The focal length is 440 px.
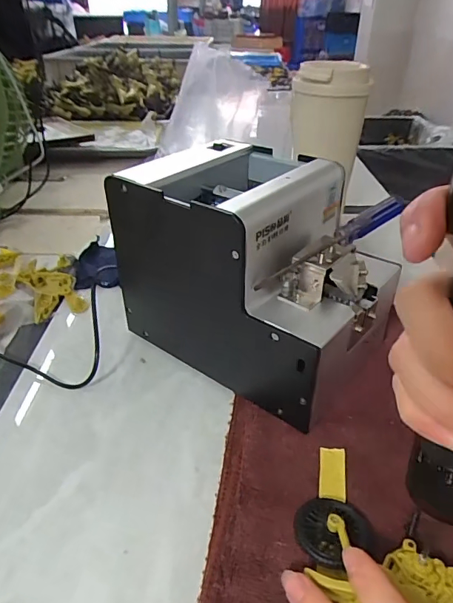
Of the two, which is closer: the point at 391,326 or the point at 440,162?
the point at 391,326

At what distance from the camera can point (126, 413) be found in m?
0.32

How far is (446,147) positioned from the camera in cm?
125.1

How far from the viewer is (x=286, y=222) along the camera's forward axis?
283 millimetres

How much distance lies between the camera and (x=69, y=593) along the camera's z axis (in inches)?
8.92

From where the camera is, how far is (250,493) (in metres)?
0.26

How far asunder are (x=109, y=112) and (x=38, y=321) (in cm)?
71.1

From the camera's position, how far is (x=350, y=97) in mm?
459

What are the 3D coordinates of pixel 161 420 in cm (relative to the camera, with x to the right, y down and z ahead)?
(-4.7, 8.6, 31.9)

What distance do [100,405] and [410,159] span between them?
1182 millimetres

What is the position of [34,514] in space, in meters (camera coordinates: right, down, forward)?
(-0.113, 0.125, 0.259)

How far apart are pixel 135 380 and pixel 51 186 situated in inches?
19.16

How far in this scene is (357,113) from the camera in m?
0.49

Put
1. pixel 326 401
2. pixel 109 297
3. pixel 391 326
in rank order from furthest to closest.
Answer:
pixel 109 297 > pixel 391 326 > pixel 326 401

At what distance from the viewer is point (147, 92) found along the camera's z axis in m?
1.00

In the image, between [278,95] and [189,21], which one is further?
[189,21]

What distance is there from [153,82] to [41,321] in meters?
0.79

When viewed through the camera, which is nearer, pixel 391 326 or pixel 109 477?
pixel 109 477

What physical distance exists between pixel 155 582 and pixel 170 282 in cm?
19.8

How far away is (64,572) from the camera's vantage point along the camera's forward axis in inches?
9.23

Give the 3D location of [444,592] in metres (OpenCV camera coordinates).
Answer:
(0.103, 0.137, 0.208)

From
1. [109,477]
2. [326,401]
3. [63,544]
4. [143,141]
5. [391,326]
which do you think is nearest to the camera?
[63,544]

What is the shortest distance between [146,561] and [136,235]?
0.21 meters
